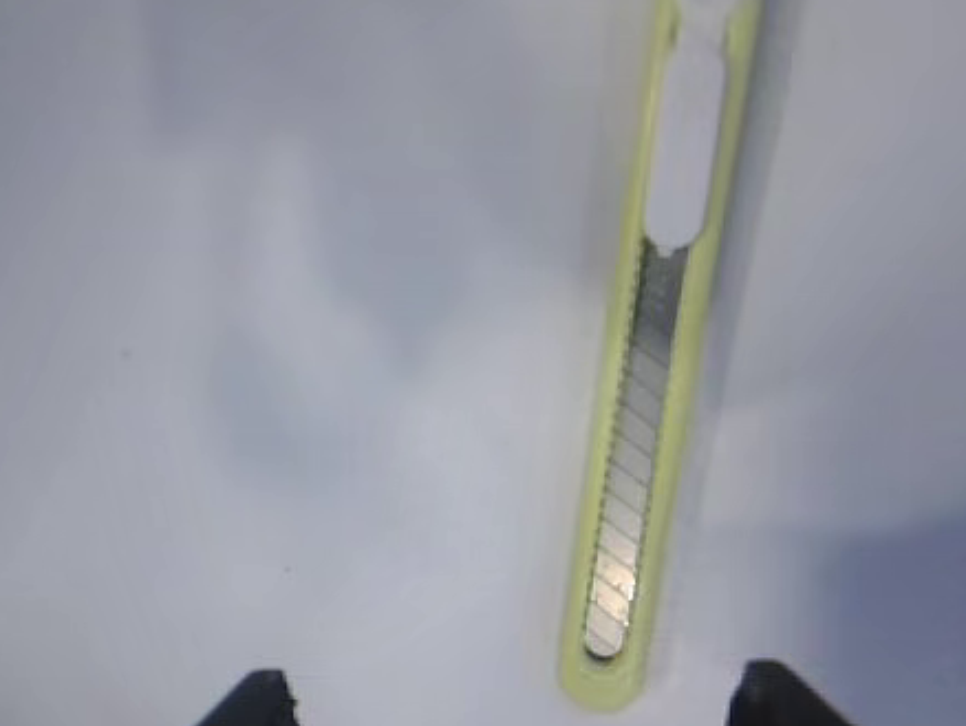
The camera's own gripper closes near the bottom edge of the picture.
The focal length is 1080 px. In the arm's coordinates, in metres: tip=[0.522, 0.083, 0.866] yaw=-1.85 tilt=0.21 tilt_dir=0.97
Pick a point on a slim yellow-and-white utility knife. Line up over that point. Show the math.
Slim yellow-and-white utility knife: pixel (709, 20)
Spot straight below the gripper: (572, 486)
Error right in the image ≈ 0.018 m
Error up in the image ≈ 0.072 m
Image right, in the arm's axes = (cos(yaw), sin(yaw)) = (cos(-1.85), sin(-1.85)) = (-0.276, -0.961)
Image up, in the arm's axes = (-sin(yaw), cos(yaw)) = (0.961, -0.276)
Move = error right × image right + error up × image up = 0.018 × (-0.276, -0.961) + 0.072 × (0.961, -0.276) = (0.064, -0.037) m
Target = tip + move = (0.522, 0.083) + (0.064, -0.037) = (0.586, 0.046) m
Distance to move = √(0.064² + (-0.037)²) = 0.074 m
Lined up before the move (within 0.02 m)? 0.074 ≥ 0.02, so no
